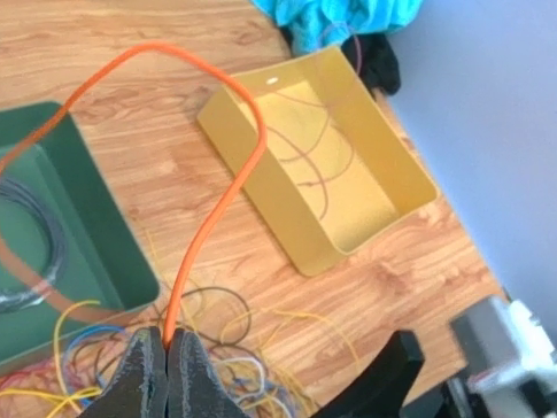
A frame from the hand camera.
Question: Is the camera closer to the surface at x=43, y=61 than to the surface at x=438, y=303? (yes/no)
Answer: yes

Question: How far does the camera sit from the surface at x=198, y=167? I need it in mm.
Answer: 717 millimeters

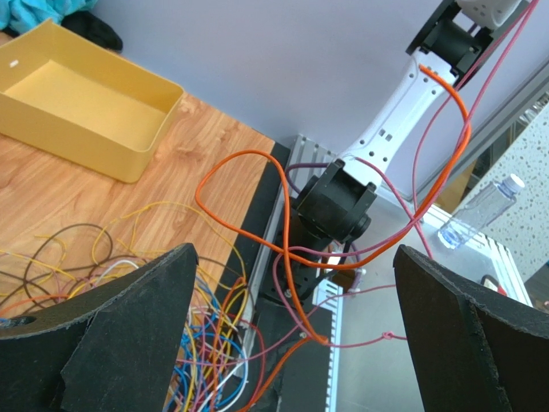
Question: Is the camera closer to the surface at x=21, y=232 than to the surface at x=509, y=300? (yes/no)
Answer: no

Question: How far does the camera sit from the surface at x=450, y=73? I need it in mm.
Answer: 448 millimeters

